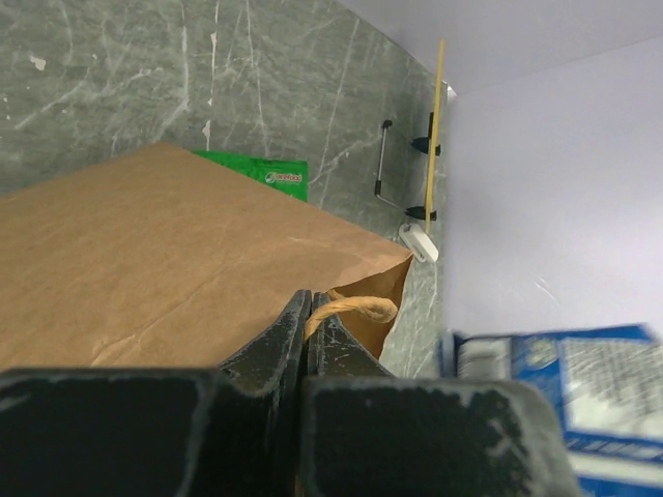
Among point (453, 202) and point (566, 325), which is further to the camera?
point (453, 202)

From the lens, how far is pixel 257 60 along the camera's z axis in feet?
1.846

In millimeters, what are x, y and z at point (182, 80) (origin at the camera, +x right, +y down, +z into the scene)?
(-178, -206, 484)

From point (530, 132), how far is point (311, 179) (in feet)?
1.737

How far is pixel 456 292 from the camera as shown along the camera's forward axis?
954mm

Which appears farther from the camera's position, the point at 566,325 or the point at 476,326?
the point at 476,326

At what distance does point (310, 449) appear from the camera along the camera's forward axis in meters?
0.031

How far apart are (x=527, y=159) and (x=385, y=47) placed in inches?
14.99

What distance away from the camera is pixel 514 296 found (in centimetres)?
86.2

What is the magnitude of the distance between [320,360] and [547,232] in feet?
2.836

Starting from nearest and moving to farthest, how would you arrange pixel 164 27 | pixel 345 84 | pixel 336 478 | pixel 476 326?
pixel 336 478
pixel 164 27
pixel 345 84
pixel 476 326

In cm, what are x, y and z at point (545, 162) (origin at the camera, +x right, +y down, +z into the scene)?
(44.5, -18.5, 83.4)

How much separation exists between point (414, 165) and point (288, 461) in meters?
0.827

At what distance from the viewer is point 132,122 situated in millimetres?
443

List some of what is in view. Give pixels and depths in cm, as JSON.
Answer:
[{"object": "small white block", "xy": [420, 241], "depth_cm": 79.2}, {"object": "white framed board", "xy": [537, 197], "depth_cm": 84.1}]

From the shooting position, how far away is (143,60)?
452 millimetres

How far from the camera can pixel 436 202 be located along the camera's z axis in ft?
3.051

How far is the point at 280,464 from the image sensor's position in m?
0.066
